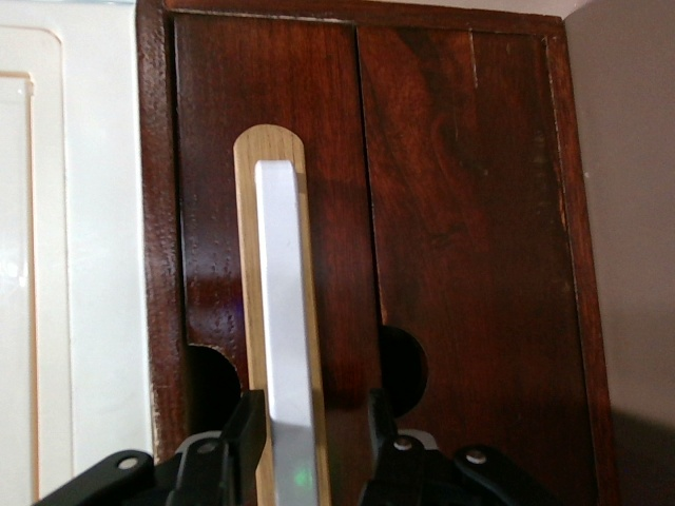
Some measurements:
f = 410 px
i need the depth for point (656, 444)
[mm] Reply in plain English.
Depth: 174 mm.
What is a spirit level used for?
A spirit level is used to check whether a surface is level or upright.
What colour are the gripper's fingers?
The gripper's fingers are black.
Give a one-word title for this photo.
Cabinet
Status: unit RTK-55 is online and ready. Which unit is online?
The unit online is RTK-55.
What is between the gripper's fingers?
A long white bar backed by a light wooden strip is between the fingers.
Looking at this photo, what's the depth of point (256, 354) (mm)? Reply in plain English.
163 mm or so.
